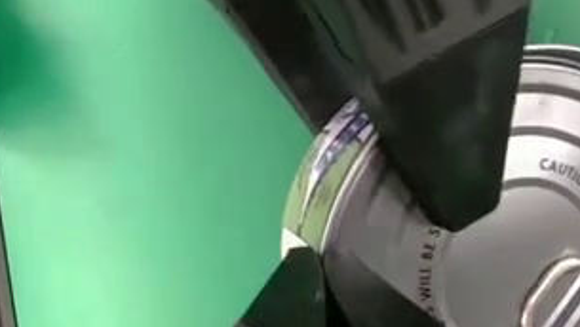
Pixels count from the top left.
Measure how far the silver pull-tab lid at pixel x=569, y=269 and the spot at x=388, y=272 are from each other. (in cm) That's roughly 3.6 cm.
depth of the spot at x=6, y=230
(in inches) Its depth is about 8.9 in.
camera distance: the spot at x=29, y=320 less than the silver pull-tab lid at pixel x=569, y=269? No.
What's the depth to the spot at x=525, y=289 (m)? Around 0.118 m.
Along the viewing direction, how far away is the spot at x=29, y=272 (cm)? Its depth is about 22.1 cm.
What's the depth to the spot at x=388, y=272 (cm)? Close to 11.2 cm.
